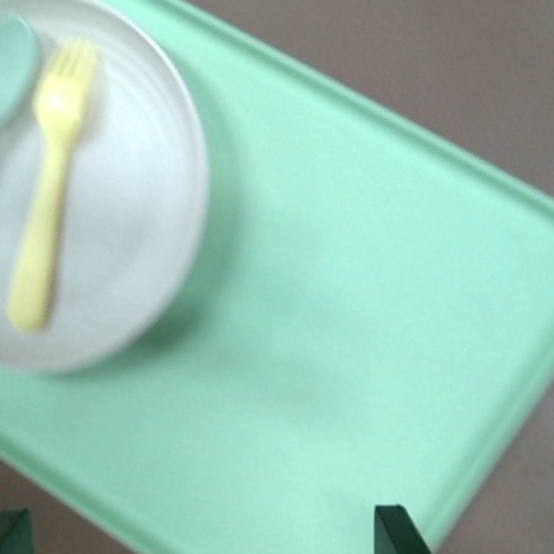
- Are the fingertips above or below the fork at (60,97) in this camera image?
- below
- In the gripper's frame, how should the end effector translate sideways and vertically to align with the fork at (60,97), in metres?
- 0.083 metres left / 0.152 metres up
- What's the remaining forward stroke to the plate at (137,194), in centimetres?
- about 16.1 centimetres
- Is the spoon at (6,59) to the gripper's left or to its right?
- left
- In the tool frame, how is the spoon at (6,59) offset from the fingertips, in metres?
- 0.113 metres left / 0.173 metres up / 0.164 metres forward
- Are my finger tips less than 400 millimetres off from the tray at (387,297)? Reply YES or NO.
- YES
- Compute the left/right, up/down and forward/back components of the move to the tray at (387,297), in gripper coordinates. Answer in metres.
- 0.085 metres right / 0.049 metres up / 0.138 metres forward
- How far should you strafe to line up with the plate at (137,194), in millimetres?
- 44 millimetres left
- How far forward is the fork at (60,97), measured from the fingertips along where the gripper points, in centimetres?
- about 16.0 centimetres
